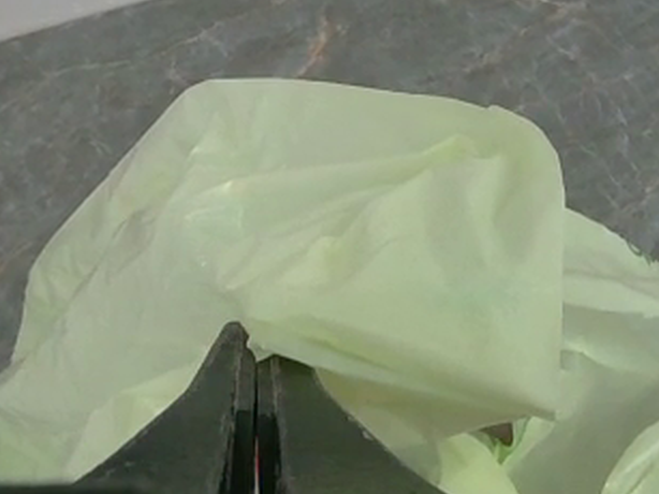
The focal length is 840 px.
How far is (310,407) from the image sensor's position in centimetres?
10.5

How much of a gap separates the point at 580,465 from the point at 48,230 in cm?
34.3

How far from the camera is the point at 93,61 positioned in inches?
22.27

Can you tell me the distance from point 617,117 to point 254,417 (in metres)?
0.460

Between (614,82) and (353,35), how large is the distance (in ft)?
0.545

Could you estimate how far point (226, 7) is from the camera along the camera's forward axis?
574 millimetres

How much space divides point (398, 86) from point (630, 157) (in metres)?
0.145

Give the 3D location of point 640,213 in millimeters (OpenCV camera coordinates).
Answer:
(175, -19, 489)

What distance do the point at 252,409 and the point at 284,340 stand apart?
0.101 ft

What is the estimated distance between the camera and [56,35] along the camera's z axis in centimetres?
57.7

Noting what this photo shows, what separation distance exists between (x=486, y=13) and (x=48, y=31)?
302mm

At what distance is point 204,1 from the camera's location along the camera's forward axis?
22.76 inches

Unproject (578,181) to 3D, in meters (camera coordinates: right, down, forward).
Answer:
(0.144, -0.038, 0.500)

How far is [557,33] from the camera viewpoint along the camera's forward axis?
54.3 cm

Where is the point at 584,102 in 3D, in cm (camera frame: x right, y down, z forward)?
(15.4, -8.8, 52.1)

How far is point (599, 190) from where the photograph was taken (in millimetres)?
497

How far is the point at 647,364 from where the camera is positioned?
0.331m

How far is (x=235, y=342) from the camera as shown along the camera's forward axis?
134 mm
